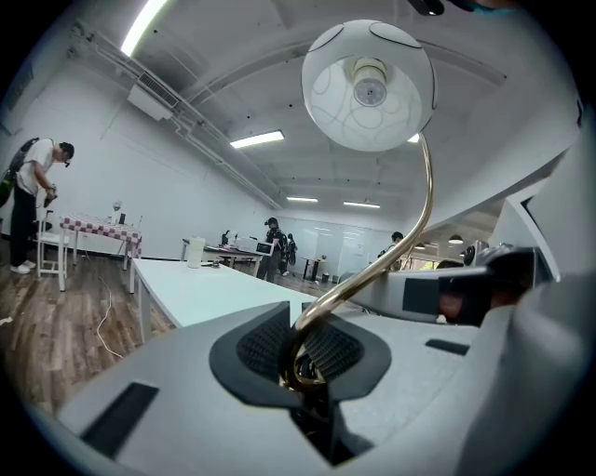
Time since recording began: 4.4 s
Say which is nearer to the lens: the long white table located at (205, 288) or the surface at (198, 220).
the long white table located at (205, 288)
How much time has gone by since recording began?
4.4 seconds have gone by since recording began.
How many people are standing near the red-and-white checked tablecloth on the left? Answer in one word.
One
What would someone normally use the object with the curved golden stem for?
It is a lamp, normally used to light up a space.
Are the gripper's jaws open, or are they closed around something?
Closed around something
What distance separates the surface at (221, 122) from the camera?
about 8.2 feet
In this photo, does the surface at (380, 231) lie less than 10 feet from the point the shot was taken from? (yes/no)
no
